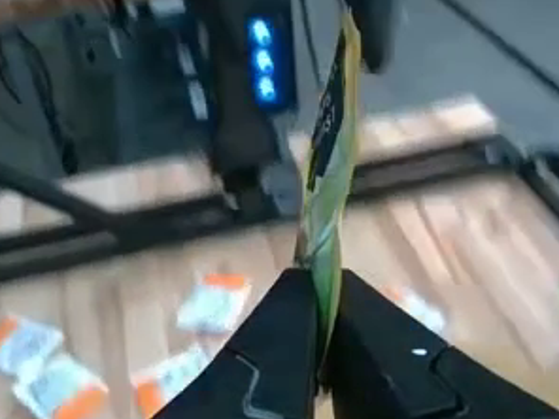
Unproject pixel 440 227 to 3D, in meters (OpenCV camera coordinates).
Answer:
(0.202, 0.022, 0.773)

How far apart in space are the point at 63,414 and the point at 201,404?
0.61m

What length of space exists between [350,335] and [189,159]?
848mm

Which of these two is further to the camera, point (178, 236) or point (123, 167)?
point (123, 167)

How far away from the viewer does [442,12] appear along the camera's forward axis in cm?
320.6

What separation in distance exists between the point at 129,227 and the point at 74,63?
2.31 m

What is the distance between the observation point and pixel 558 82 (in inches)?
102.83

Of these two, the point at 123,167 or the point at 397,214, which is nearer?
the point at 397,214

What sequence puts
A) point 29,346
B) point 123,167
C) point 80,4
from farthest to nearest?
1. point 123,167
2. point 80,4
3. point 29,346

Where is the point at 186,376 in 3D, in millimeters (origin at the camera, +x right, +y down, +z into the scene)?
(-96, 170, 630)

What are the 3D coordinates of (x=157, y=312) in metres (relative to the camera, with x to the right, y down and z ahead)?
(-0.139, 0.117, 0.701)

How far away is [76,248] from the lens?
77.0 centimetres

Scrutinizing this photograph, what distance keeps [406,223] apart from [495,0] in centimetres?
290.3

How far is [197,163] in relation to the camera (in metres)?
0.91

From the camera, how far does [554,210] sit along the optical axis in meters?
0.78

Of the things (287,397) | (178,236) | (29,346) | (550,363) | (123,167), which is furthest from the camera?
(123,167)

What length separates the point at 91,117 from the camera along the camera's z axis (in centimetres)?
221.1

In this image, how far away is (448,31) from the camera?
3.05 meters

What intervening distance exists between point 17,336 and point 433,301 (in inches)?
18.28

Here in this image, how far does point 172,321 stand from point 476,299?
33.8 centimetres

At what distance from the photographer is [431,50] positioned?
2.91 metres

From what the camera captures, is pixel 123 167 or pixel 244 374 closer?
pixel 244 374

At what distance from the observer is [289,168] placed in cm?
83.0
